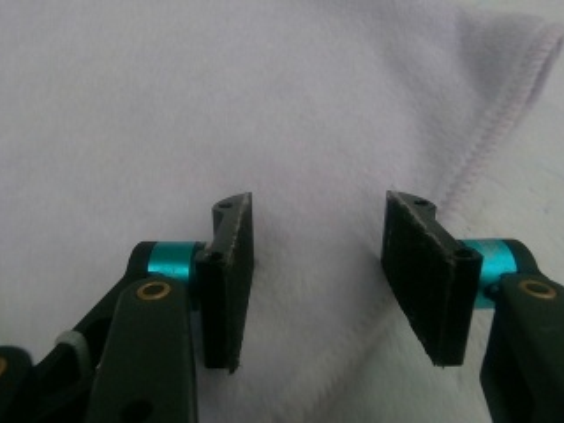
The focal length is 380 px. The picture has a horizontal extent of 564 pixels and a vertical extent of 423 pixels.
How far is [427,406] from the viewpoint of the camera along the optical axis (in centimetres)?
9.6

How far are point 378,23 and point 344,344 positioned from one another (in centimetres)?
14.4

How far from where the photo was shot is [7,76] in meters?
0.169

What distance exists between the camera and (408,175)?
133 millimetres

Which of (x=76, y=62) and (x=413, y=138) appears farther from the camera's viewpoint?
(x=76, y=62)

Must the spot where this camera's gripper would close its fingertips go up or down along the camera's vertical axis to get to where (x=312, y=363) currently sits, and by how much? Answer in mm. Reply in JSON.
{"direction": "down", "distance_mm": 34}

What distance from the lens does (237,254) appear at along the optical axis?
78mm

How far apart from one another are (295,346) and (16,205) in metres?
0.107

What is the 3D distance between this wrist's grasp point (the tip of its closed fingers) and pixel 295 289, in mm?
17

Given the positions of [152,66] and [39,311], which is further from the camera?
[152,66]

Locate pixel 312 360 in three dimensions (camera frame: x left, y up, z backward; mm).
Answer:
(-8, -40, -103)

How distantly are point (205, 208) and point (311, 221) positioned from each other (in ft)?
0.117

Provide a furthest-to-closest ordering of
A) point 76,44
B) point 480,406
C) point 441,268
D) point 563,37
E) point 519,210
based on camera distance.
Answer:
point 76,44 → point 563,37 → point 519,210 → point 480,406 → point 441,268

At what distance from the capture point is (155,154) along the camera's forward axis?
0.142 meters

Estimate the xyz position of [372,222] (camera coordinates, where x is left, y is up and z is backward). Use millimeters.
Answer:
(-29, -4, -124)

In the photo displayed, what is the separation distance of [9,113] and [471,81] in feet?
0.624

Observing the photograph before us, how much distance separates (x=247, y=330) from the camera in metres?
0.107

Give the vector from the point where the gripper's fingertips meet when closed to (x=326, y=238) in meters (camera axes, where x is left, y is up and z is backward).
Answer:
(-0.006, -0.002, -0.009)

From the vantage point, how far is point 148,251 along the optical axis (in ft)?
0.262

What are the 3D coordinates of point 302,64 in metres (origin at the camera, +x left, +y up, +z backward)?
(-0.009, 0.064, -0.165)

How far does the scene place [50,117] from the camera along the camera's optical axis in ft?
0.507

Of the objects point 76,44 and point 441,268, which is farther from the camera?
point 76,44

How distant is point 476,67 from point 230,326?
14.7 centimetres

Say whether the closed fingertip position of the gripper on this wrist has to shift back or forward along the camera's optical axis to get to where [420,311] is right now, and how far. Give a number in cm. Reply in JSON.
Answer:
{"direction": "back", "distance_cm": 3.3}

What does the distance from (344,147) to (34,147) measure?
0.388 ft

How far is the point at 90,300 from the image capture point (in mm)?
113

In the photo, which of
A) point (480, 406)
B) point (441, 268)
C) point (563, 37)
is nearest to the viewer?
point (441, 268)
